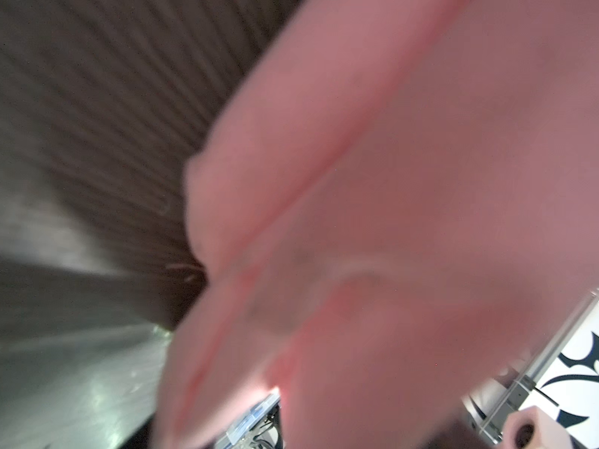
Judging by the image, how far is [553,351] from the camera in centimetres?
75.8

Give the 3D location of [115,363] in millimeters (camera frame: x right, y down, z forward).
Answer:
(-57, 40, 77)

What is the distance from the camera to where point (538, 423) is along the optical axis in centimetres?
18.1

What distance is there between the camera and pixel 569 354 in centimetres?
74.7

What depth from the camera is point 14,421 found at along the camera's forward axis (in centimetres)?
6.1

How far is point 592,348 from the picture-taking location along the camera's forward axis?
737 millimetres

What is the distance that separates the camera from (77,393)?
2.84 inches

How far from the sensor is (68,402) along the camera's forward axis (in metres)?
0.07

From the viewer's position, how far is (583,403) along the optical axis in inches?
27.90

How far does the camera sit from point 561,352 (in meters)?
0.76

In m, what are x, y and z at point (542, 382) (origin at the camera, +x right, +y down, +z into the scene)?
(0.701, 0.428, 0.747)
